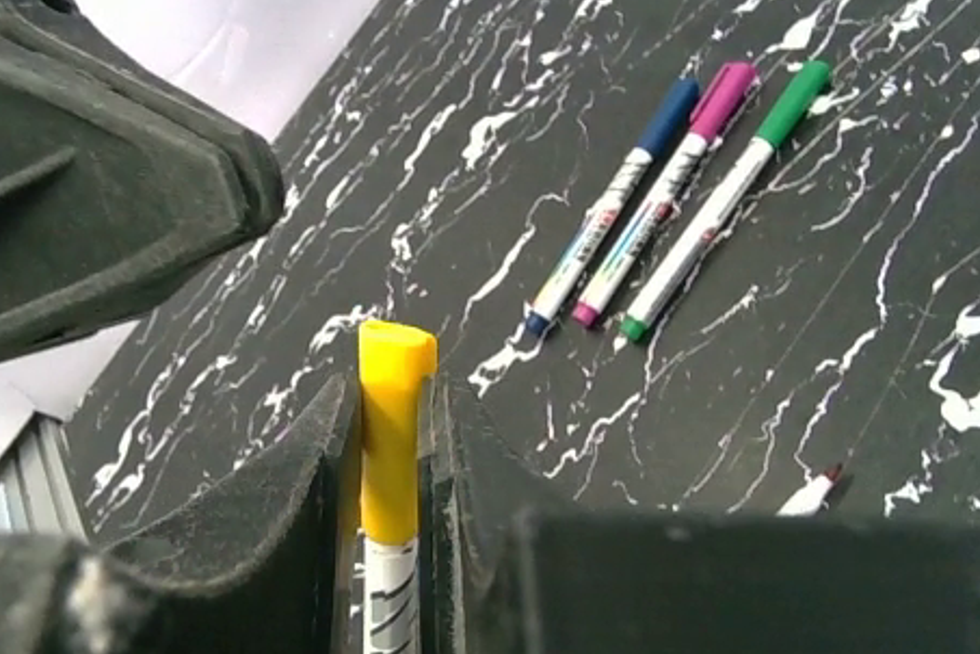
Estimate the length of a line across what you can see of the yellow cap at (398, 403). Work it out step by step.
Physical size ~ 3.9 cm
Opposite edges: (398, 325), (398, 544)
Apparent size = 544 - 325 = 219 px
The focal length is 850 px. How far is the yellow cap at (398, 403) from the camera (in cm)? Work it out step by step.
Depth = focal length * physical size / apparent size = 850 * 3.9 / 219 = 15.1 cm
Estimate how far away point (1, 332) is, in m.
0.15
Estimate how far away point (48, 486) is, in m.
0.65
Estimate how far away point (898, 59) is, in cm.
34.2
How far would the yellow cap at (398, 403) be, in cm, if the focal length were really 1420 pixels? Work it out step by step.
Depth = focal length * physical size / apparent size = 1420 * 3.9 / 219 = 25.3 cm
